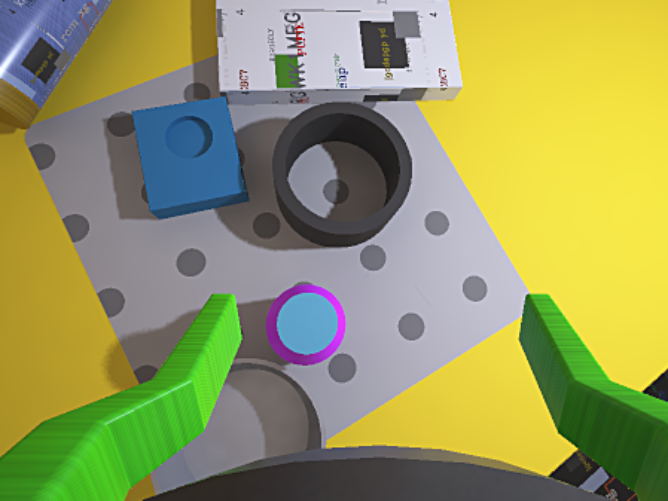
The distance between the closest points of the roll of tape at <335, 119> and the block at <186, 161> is 19 millimeters.
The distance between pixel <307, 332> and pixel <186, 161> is 160 millimeters.
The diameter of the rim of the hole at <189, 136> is 31 millimeters.
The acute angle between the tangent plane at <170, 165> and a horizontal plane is 0 deg.
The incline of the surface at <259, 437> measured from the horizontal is 0 deg.
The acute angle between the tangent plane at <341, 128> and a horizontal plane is 90 deg.
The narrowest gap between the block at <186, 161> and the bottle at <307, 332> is 77 millimeters.
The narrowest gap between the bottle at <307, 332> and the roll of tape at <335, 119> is 36 millimeters.
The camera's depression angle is 79 deg.
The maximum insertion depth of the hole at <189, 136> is 7 millimeters.
